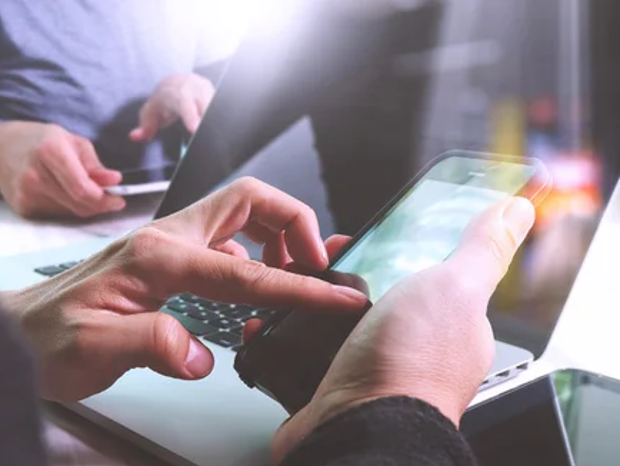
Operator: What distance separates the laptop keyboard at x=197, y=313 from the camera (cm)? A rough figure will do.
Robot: 76 cm, roughly.
